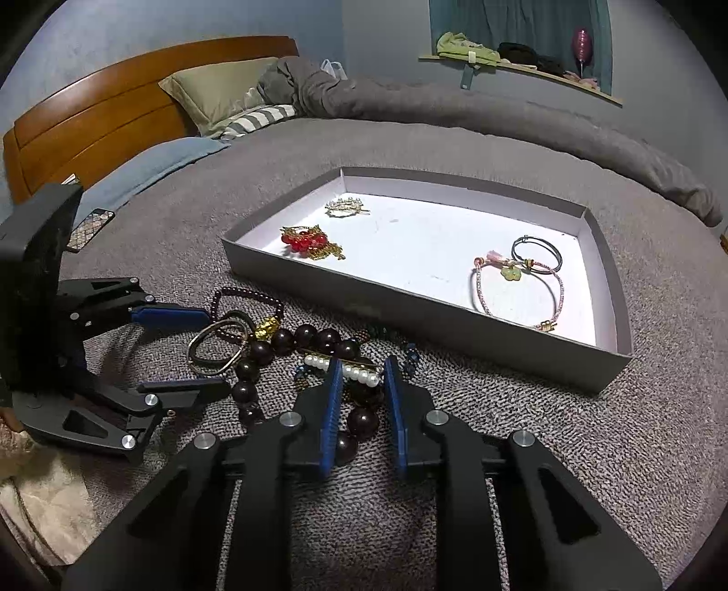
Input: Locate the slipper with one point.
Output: slipper not visible
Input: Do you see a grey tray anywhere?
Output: yes
